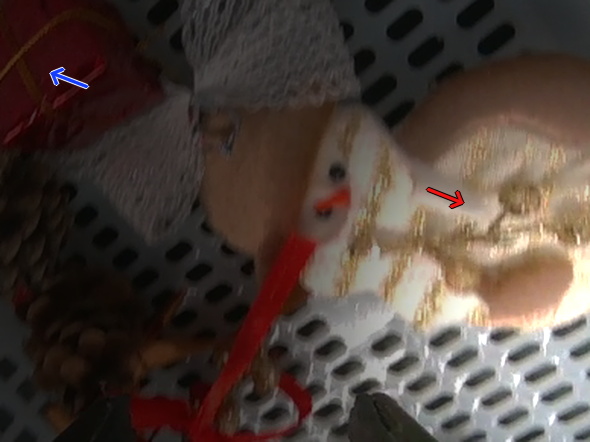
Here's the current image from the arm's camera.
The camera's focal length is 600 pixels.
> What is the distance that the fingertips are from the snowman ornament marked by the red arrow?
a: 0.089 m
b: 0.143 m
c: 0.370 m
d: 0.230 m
a
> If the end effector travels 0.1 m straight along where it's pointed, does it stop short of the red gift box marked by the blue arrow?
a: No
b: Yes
a
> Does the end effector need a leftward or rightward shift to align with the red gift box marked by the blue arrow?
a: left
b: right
a
